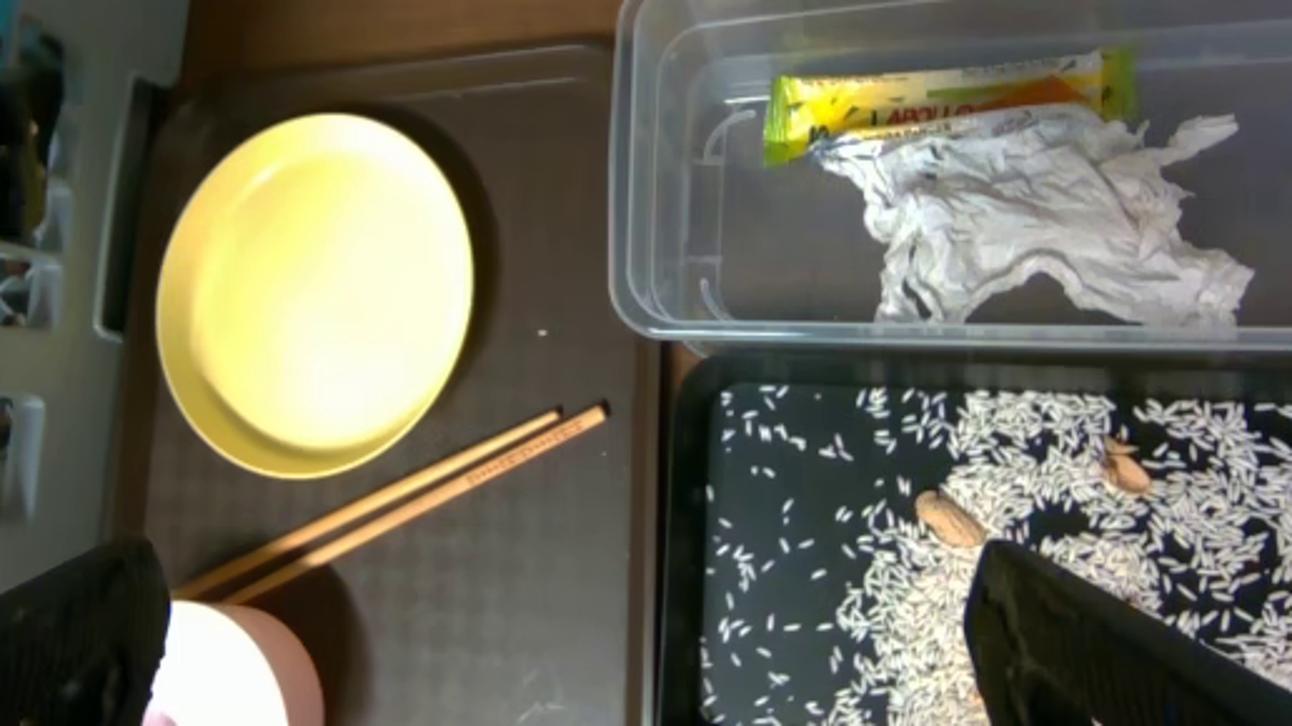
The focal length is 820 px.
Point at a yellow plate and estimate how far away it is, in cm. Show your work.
Position in the image: (316, 286)
Edges: (315, 116), (315, 476)
Size in the image = 476 − 116 = 360 px
True size ≈ 18.4 cm
Distance from the camera = focal length × true size ÷ size in the image = 820 × 18.4 ÷ 360 = 41.9 cm
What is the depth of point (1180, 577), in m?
0.294
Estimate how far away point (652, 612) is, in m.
0.344
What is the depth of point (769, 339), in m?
0.303
